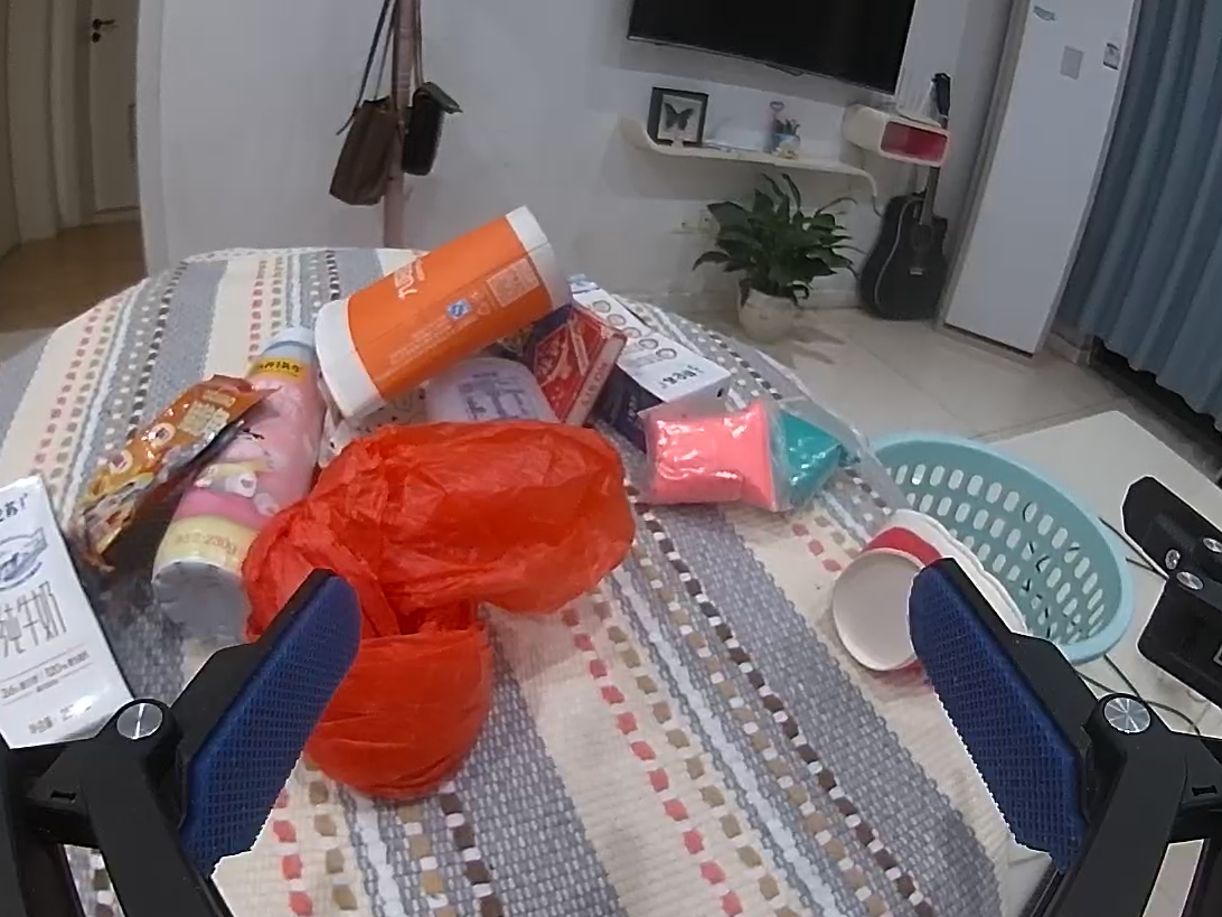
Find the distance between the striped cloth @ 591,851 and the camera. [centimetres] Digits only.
17.5
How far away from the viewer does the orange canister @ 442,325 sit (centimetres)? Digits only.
28.8
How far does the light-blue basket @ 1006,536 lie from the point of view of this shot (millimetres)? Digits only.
572
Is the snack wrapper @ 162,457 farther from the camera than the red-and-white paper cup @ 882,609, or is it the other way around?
red-and-white paper cup
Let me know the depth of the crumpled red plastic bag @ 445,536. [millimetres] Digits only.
200
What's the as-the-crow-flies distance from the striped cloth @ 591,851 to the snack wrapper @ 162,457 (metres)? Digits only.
0.209
